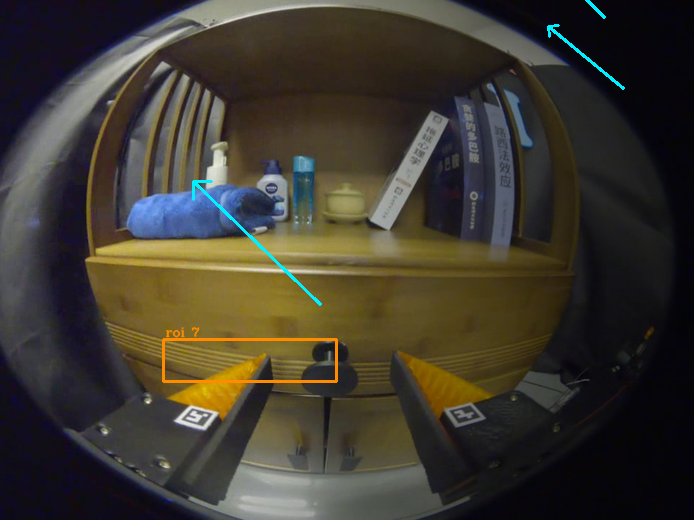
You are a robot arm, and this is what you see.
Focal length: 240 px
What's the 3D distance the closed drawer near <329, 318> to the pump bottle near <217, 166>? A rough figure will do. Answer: They're about 40 centimeters apart.
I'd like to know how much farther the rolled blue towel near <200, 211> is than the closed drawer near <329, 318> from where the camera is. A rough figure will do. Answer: The rolled blue towel near <200, 211> sits 4 centimeters further back.
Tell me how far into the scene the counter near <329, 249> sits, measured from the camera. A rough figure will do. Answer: The depth is 18 centimeters.
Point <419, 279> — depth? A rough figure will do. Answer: I'd estimate 17 centimeters.
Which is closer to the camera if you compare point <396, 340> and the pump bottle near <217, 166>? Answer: Looks like point <396, 340>.
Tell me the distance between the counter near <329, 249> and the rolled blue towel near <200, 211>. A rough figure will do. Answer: About 15 centimeters.
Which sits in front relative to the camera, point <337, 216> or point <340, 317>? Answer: I'd say point <340, 317>.
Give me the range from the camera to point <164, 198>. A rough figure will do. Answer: Around 21 centimeters.
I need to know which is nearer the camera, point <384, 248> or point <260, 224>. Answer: Point <384, 248>, by the look of it.
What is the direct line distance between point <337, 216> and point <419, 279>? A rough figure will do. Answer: Close to 27 centimeters.
